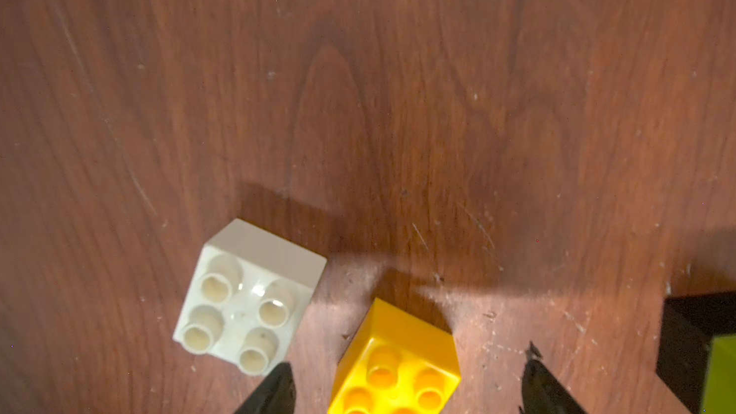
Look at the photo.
If this photo were flipped upside down, would the white brick @ 250,292 appear above the yellow brick @ 399,379?
no

Shove the white brick @ 250,292 toward the black brick @ 698,333: does it go left or right in this picture?
right

Splitting the image with a vertical line between the black brick @ 698,333 and the white brick @ 250,292, is the black brick @ 698,333 in the right or left part?
right

Once the picture is rotated 180 degrees, which would have the smaller top-origin y pixel value, the white brick @ 250,292 or the yellow brick @ 399,379?
the yellow brick

